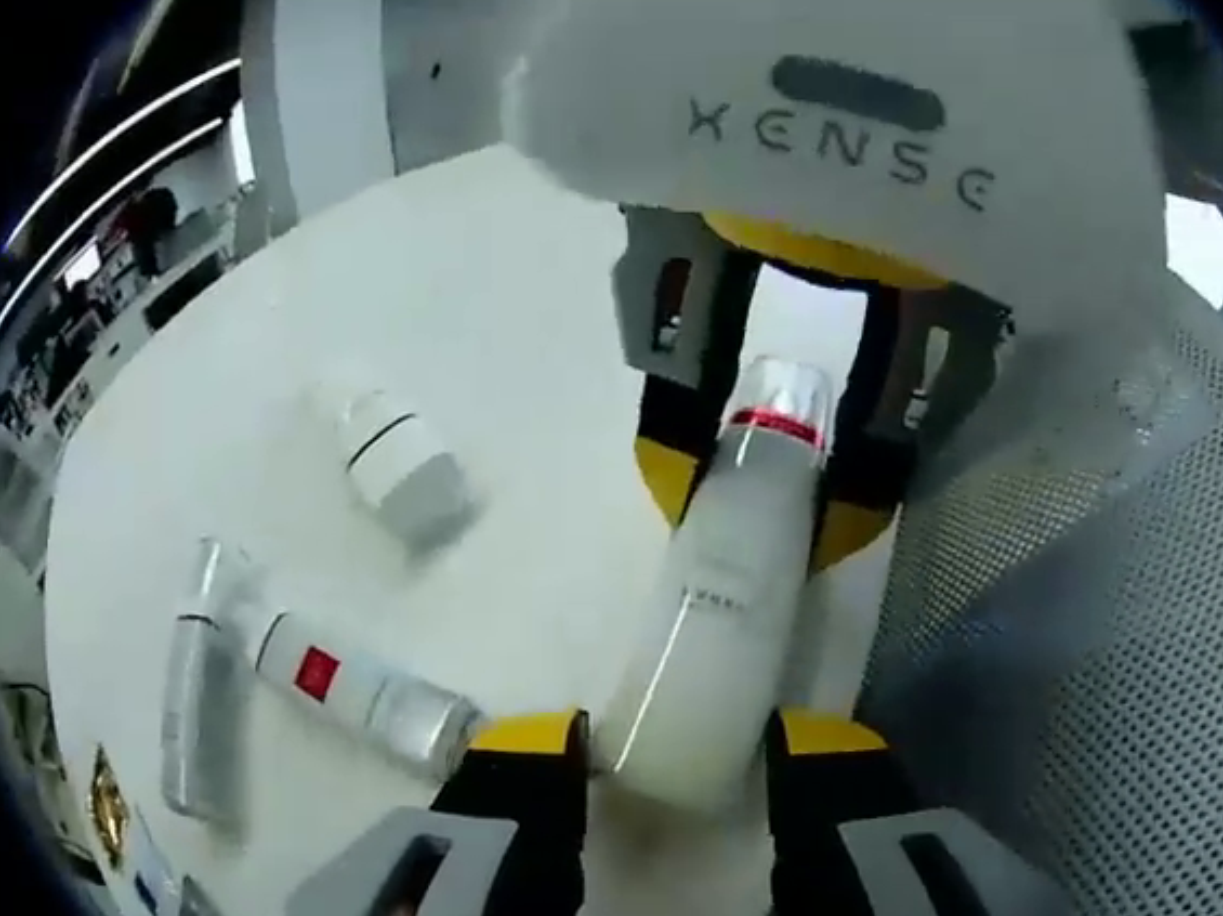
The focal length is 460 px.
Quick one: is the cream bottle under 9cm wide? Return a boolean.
true
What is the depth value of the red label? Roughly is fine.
That's 10cm.
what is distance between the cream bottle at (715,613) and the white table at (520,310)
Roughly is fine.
Around 25cm, point to point.
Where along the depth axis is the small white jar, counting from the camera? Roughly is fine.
15cm, roughly.
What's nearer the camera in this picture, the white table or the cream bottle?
Closer: the cream bottle
